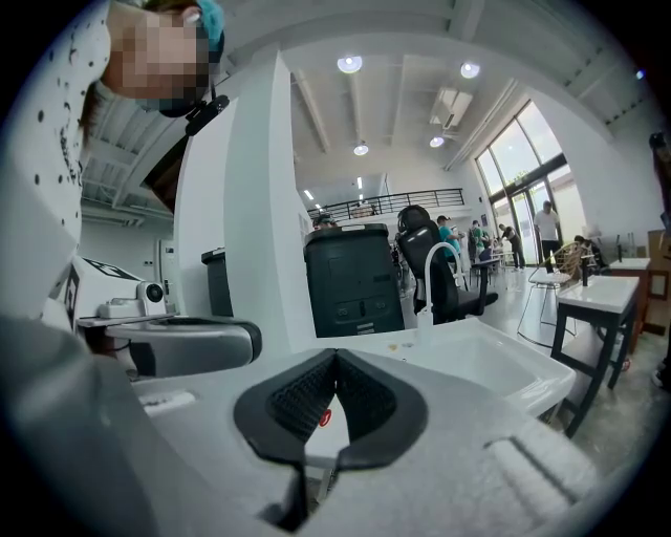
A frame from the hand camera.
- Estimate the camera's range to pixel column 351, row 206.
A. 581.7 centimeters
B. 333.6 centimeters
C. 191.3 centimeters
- A
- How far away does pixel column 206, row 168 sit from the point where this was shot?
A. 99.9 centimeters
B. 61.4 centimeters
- A
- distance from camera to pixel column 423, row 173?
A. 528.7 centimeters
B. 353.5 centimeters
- A
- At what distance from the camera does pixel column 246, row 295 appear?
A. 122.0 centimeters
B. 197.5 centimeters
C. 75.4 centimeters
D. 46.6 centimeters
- D
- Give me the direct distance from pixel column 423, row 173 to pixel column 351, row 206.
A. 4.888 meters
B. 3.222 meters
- B
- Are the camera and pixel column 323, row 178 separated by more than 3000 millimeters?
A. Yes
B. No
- A
